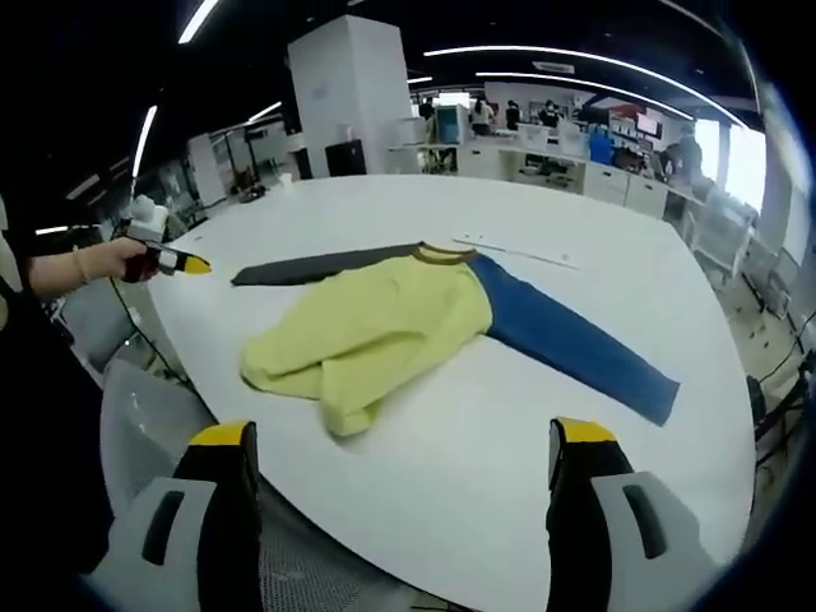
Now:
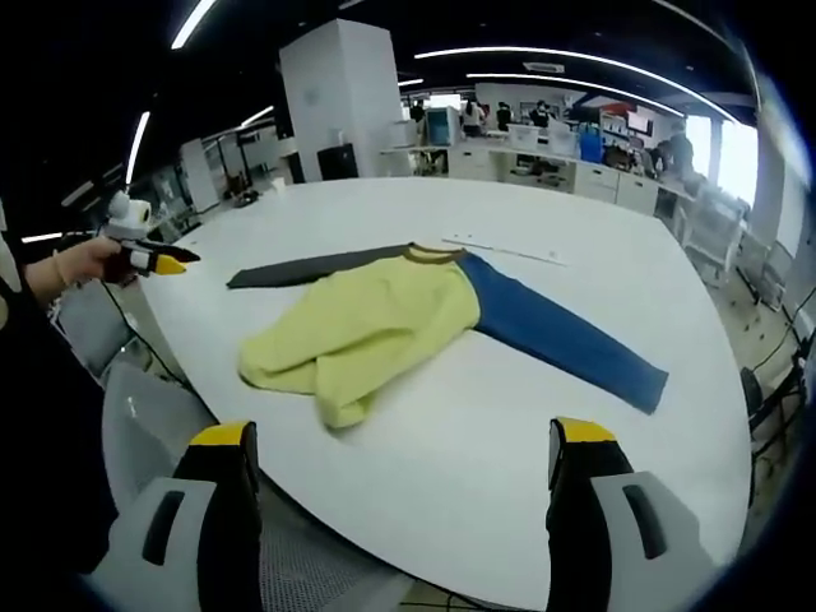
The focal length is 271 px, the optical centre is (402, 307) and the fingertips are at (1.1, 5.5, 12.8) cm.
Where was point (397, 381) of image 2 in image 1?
[405, 387]
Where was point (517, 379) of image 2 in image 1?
[528, 387]
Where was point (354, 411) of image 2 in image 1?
[359, 419]
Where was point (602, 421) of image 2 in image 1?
[603, 422]
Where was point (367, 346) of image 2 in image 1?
[375, 349]
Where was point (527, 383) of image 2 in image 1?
[538, 391]
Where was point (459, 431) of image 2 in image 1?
[468, 440]
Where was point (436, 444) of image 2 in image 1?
[444, 453]
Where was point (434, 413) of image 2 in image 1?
[443, 421]
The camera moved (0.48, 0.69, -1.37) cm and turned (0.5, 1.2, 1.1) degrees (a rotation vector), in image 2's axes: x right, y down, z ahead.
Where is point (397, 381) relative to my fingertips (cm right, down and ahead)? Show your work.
Same point in image 1: (405, 387)
Lens distortion: small
With the camera's turn undone = (405, 387) rotated by (-0.5, -1.2, -1.1) degrees = (401, 390)
Disparity in y = 390 - 381 = 9 px, too small to triangulate
Depth ≈ 32.9 cm
Right of the camera ≈ -0.7 cm
Down from the camera ≈ 9.3 cm
Offset = (right, down, depth) - fingertips = (-0.7, 9.3, 32.9) - (1.1, 5.5, 12.8) = (-1.8, 3.8, 20.1) cm
Between the fingers? no
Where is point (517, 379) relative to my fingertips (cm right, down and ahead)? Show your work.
Same point in image 1: (528, 387)
Lens distortion: too large to triangulate
Depth ≈ 30.5 cm
Right of the camera ≈ 14.2 cm
Down from the camera ≈ 8.9 cm
Offset = (right, down, depth) - fingertips = (14.2, 8.9, 30.5) - (1.1, 5.5, 12.8) = (13.1, 3.4, 17.7) cm
Between the fingers? no
